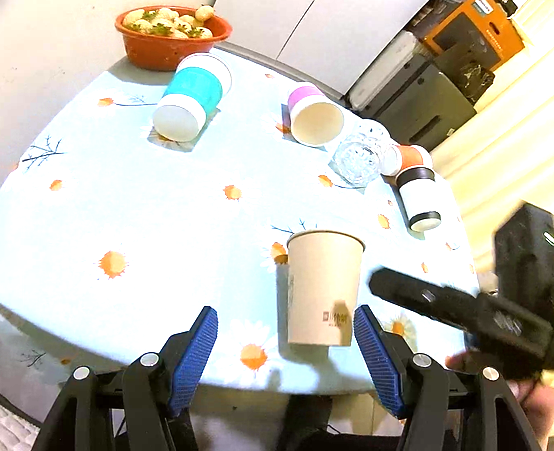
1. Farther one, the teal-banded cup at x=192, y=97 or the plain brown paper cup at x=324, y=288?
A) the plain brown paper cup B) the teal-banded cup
B
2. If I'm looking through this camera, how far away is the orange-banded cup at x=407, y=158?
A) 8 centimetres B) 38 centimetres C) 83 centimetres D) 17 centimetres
B
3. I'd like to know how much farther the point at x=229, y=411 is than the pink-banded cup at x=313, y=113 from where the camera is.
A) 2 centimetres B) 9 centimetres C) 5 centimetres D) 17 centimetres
D
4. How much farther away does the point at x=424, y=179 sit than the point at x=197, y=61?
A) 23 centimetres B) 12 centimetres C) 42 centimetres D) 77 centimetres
B
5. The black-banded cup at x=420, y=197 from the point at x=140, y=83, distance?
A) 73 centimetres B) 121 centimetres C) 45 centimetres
C
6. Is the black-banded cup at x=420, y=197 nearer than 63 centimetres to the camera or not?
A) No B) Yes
B
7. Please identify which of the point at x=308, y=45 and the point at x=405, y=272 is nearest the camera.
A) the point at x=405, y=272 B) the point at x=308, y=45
A
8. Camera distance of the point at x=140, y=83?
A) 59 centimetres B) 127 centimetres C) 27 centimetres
C
